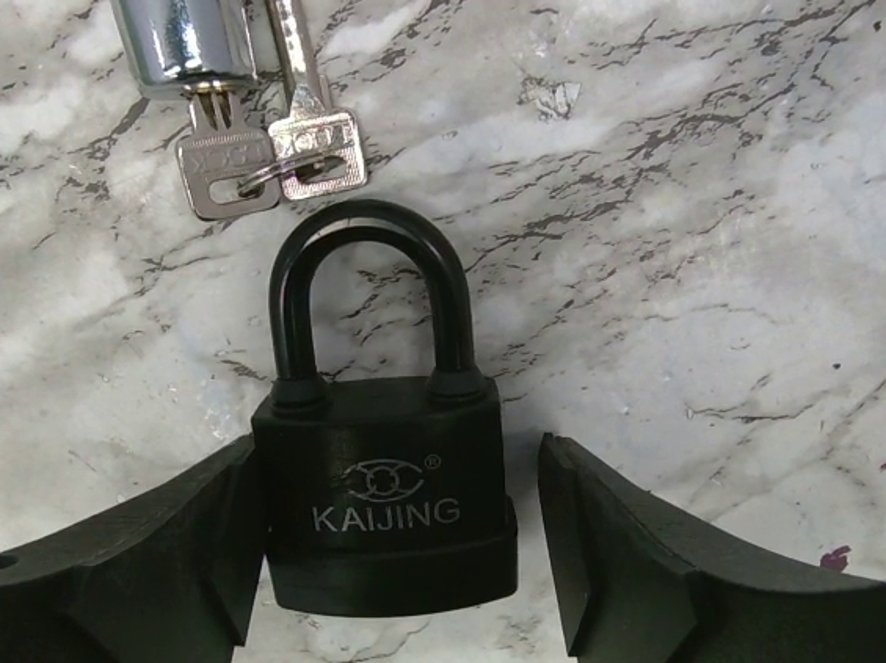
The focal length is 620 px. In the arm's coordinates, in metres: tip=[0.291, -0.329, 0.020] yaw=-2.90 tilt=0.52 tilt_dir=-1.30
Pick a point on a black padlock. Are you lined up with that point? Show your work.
Black padlock: at (392, 518)
Where the gripper would land: (407, 450)
Offset right in the picture ≈ -0.001 m
Offset up in the picture ≈ -0.004 m
Picture right, in the arm's axes = (cos(yaw), sin(yaw)) = (cos(-2.90), sin(-2.90)) = (-0.971, -0.239)
Picture up, in the arm's axes = (-sin(yaw), cos(yaw)) = (0.239, -0.971)
Move = offset right × picture right + offset up × picture up = -0.001 × (-0.971, -0.239) + (-0.004) × (0.239, -0.971) = (0.000, 0.004) m
Goal = tip + move = (0.291, -0.329) + (0.000, 0.004) = (0.291, -0.325) m
Distance to move = √(0.000² + 0.004²) = 0.004 m
Lined up (within 0.02 m)? 0.004 < 0.02, so yes
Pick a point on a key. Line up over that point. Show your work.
Key: at (315, 138)
Where the gripper would land: (407, 450)
Offset right in the picture ≈ -0.018 m
Offset up in the picture ≈ 0.070 m
Picture right, in the arm's axes = (cos(yaw), sin(yaw)) = (cos(-2.90), sin(-2.90)) = (-0.971, -0.239)
Picture up, in the arm's axes = (-sin(yaw), cos(yaw)) = (0.239, -0.971)
Move = offset right × picture right + offset up × picture up = -0.018 × (-0.971, -0.239) + 0.070 × (0.239, -0.971) = (0.034, -0.064) m
Goal = tip + move = (0.291, -0.329) + (0.034, -0.064) = (0.325, -0.393) m
Distance to move = √(0.034² + (-0.064)²) = 0.072 m
Lined up already (within 0.02 m)? 0.072 ≥ 0.02, so no
